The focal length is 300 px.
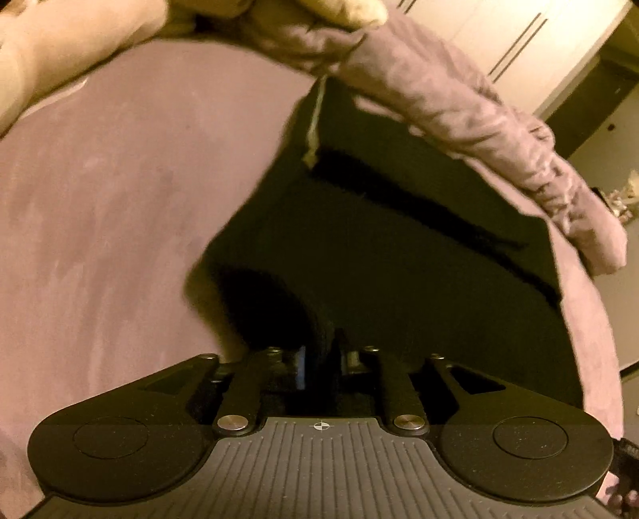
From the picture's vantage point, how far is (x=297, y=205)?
0.857ft

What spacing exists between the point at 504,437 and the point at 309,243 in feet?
0.69

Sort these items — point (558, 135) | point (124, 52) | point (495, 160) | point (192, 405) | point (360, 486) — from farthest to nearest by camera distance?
point (558, 135), point (495, 160), point (124, 52), point (192, 405), point (360, 486)

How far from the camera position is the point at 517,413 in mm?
55

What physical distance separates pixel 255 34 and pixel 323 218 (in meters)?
0.46

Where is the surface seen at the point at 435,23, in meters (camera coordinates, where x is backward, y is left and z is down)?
(-1.422, -0.783, -1.635)

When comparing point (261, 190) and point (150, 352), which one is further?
point (261, 190)

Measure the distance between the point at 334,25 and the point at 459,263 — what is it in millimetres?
491

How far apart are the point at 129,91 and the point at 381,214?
0.34 metres

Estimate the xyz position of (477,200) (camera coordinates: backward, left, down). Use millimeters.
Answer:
(-419, -249, -100)

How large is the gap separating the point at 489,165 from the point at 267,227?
0.63 m

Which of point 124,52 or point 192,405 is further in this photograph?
point 124,52

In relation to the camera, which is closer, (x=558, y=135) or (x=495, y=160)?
(x=495, y=160)

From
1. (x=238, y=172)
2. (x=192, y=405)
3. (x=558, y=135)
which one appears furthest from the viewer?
(x=558, y=135)

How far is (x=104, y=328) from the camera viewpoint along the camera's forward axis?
15.6 centimetres

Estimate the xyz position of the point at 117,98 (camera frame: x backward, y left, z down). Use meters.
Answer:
(-0.252, 0.240, -0.196)

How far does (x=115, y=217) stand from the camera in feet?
0.63

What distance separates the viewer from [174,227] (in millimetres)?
212

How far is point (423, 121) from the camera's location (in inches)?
21.61

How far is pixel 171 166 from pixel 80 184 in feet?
0.29

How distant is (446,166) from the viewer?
0.43 m

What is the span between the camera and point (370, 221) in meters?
0.30

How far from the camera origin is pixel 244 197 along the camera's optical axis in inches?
10.19
